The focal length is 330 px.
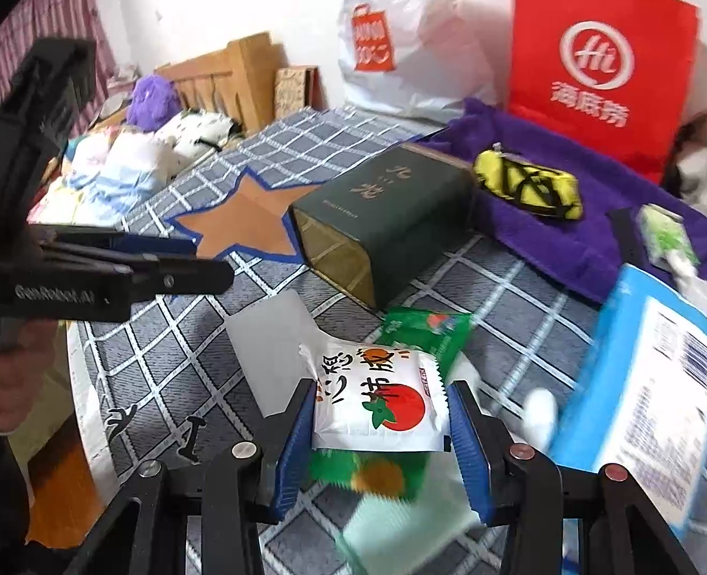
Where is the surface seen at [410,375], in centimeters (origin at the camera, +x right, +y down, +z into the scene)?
(2.1, 3.3, 12.0)

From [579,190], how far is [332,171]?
27.7 centimetres

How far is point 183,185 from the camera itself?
37.4cm

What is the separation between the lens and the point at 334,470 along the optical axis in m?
0.12

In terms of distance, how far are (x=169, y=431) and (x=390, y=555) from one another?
0.16 metres

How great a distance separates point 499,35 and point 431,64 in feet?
0.45

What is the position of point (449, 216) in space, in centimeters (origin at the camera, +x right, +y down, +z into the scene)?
(6.6, -5.0, 21.9)

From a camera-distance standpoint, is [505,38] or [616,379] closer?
[616,379]

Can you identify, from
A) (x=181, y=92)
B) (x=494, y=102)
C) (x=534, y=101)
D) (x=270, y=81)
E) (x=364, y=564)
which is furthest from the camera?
(x=181, y=92)

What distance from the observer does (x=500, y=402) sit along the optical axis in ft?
0.55

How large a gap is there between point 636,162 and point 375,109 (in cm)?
37.6

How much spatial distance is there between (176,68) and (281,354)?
1.68 m

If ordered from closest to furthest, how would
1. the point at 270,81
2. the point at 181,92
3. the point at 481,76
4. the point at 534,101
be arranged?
the point at 534,101 < the point at 481,76 < the point at 270,81 < the point at 181,92

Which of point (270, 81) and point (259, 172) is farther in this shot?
point (270, 81)

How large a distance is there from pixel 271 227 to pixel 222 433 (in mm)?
188

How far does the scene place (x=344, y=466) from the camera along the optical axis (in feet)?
0.38

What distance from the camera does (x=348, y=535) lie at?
11.3 cm

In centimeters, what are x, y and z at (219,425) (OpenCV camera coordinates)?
(-8.5, 8.4, 17.9)

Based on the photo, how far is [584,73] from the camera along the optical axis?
245 mm

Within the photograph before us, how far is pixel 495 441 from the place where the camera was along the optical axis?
74mm

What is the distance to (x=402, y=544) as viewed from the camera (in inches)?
4.10

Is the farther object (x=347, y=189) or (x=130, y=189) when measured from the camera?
(x=130, y=189)

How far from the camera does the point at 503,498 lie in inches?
2.25
